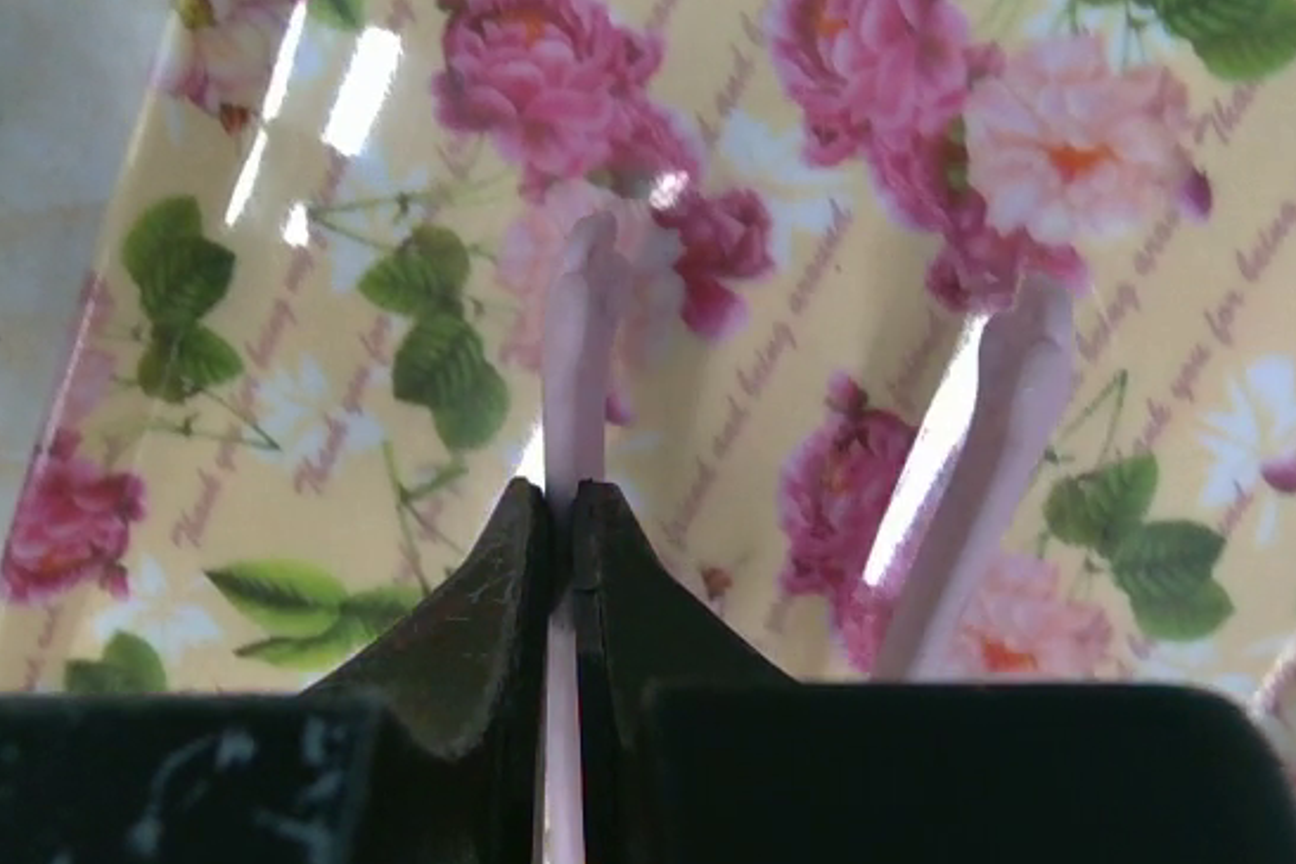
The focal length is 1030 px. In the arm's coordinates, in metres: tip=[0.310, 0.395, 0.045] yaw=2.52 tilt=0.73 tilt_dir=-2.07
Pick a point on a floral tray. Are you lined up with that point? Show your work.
Floral tray: pixel (1150, 41)
Spot straight below the gripper: (589, 465)
Error right in the image: about 0.081 m
Error up in the image: about 0.067 m
Image right, in the arm's axes = (cos(yaw), sin(yaw)) = (cos(2.52), sin(2.52)) = (-0.813, 0.582)
Image up, in the arm's axes = (-sin(yaw), cos(yaw)) = (-0.582, -0.813)
Move = error right * image right + error up * image up = 0.081 * (-0.813, 0.582) + 0.067 * (-0.582, -0.813) = (-0.105, -0.007) m
Target = tip + move = (0.310, 0.395) + (-0.105, -0.007) = (0.205, 0.388) m
Length of the move = sqrt((-0.105)^2 + (-0.007)^2) = 0.105 m
Lined up (within 0.02 m)? 0.105 >= 0.02, so no
